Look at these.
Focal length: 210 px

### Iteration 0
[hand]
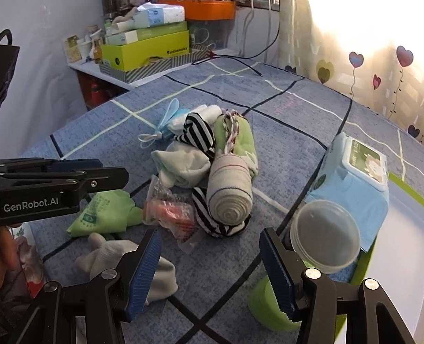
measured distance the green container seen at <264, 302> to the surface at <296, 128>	11.9 inches
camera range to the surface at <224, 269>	7.5 inches

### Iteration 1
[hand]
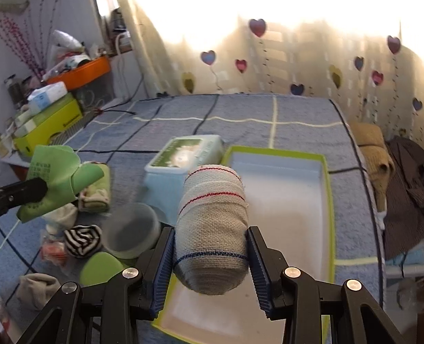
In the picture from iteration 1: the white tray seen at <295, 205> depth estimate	10.7 inches
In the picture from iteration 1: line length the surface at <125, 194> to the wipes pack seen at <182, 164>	5.7 inches
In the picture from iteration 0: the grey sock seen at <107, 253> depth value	6.0 inches
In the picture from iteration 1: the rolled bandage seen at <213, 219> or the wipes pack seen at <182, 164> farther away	the wipes pack
